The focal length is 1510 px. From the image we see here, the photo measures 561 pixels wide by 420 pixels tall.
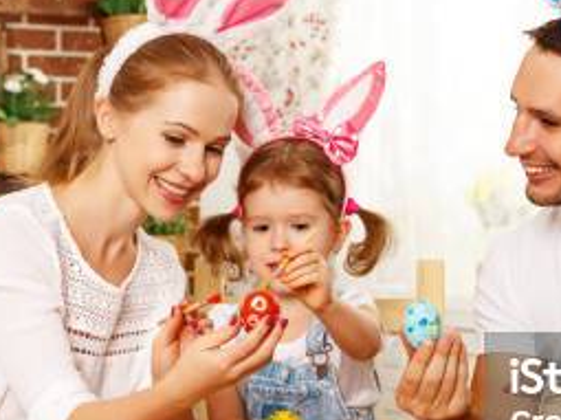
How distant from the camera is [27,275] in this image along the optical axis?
7.36 feet

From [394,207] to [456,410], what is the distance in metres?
2.20

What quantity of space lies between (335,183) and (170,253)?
0.31 meters

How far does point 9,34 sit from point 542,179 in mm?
2826

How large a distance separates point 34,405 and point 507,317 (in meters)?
0.73

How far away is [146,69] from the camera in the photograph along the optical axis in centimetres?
231

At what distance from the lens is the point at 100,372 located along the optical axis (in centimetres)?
237

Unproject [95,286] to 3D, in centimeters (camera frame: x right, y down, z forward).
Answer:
(-29, 12, 236)

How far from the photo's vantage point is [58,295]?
2245mm

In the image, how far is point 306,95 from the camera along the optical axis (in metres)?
4.60

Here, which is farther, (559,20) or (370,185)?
(370,185)

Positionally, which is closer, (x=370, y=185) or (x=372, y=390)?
(x=372, y=390)

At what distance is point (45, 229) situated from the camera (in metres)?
2.32

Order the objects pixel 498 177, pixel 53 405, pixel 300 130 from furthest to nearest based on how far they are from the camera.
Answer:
pixel 498 177, pixel 300 130, pixel 53 405

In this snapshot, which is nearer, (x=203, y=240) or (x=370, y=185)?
(x=203, y=240)

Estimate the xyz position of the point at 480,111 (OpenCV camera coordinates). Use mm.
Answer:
(553, -274, 4165)

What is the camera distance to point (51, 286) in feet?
7.38

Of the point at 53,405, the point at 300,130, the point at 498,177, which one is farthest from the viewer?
the point at 498,177

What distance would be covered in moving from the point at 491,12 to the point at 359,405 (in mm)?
1792

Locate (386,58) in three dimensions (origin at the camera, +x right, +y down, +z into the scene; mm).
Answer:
(308, -443, 4416)

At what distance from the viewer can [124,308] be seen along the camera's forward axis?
2.43 m

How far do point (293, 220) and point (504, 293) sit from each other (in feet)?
1.25

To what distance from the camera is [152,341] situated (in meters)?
2.39
